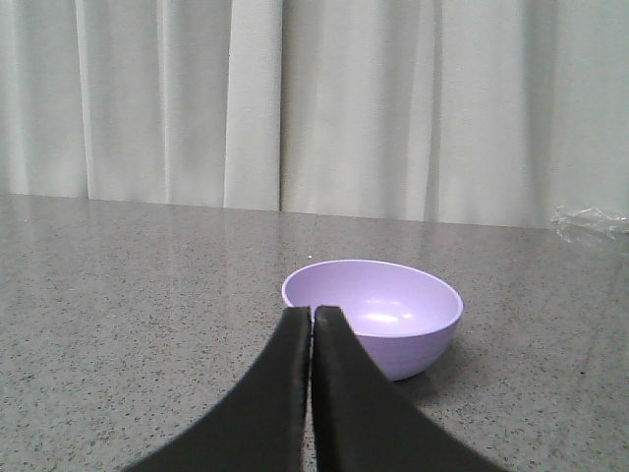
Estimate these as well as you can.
In the pointing direction, the distance still to close between the jaws and the bowl is 25 centimeters.
To center on the bowl, the arm must translate right.
